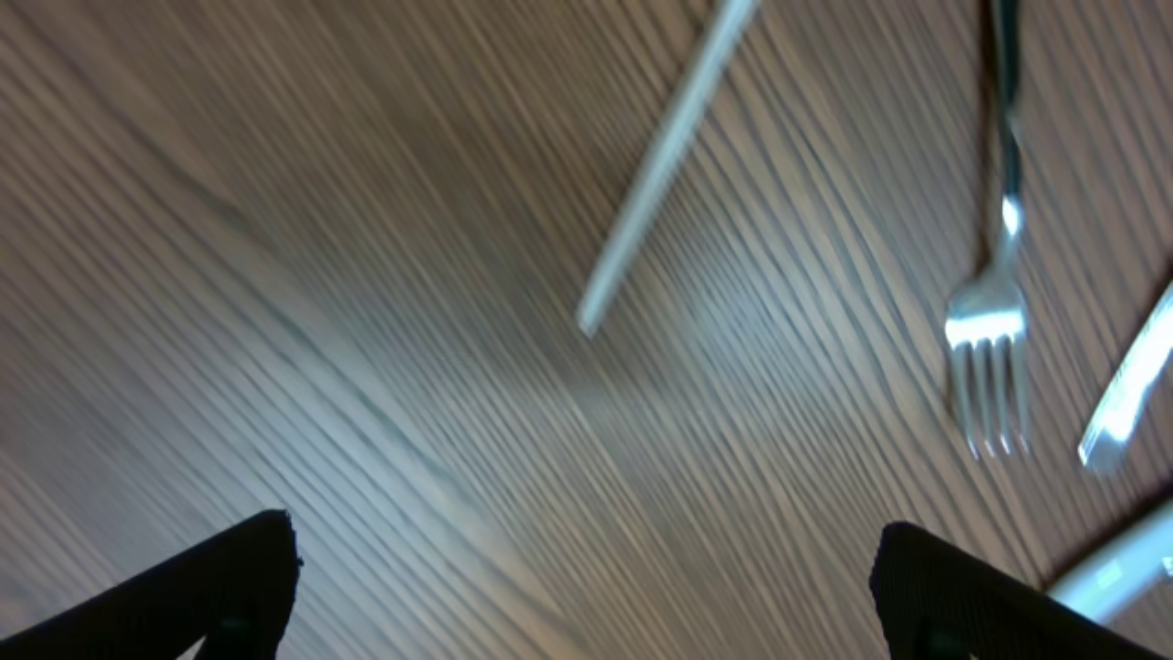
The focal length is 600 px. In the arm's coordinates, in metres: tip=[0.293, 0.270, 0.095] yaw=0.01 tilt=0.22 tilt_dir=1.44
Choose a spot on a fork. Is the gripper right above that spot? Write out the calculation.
Fork: at (986, 305)
Going straight down, the gripper lands at: (577, 361)
Error right in the picture ≈ 0.134 m
Error up in the picture ≈ 0.020 m
Picture right, in the arm's axes = (cos(yaw), sin(yaw)) = (cos(0.01), sin(0.01)) = (1.000, 0.010)
Picture up, in the arm's axes = (-sin(yaw), cos(yaw)) = (-0.010, 1.000)
Move = error right · picture right + error up · picture up = 0.134 · (1.000, 0.010) + 0.020 · (-0.010, 1.000) = (0.134, 0.021) m
Goal = tip + move = (0.293, 0.270) + (0.134, 0.021) = (0.427, 0.291) m
Length of the move = √(0.134² + 0.021²) = 0.136 m
Lined up (within 0.02 m)? 0.136 ≥ 0.02, so no
